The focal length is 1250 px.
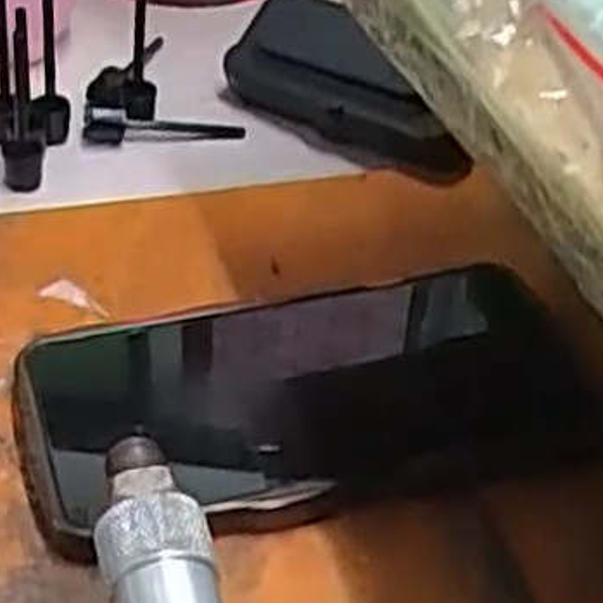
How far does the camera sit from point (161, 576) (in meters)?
0.248

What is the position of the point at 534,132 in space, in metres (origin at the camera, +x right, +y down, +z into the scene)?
(0.046, -0.034, 0.254)

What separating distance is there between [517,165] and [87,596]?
16.1 centimetres

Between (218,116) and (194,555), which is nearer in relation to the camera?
(194,555)

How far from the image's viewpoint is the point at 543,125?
25.4cm

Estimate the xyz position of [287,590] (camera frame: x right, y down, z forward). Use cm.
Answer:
(-0.4, 7.6, 33.7)

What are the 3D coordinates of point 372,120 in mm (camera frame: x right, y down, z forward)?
(27, -69, 477)

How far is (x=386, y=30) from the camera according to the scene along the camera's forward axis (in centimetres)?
30.7

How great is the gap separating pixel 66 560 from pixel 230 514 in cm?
4.6

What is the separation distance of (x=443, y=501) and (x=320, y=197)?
0.142m

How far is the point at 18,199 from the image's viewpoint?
17.60 inches

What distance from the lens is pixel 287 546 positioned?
34.4 cm

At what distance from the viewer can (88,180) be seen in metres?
0.458

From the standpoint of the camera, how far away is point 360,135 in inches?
18.97

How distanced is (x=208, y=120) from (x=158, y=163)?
3.4 cm

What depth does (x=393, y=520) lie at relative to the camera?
35.6 centimetres

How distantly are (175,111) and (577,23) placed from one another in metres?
0.257

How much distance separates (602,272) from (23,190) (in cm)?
26.9

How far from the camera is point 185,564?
0.820ft
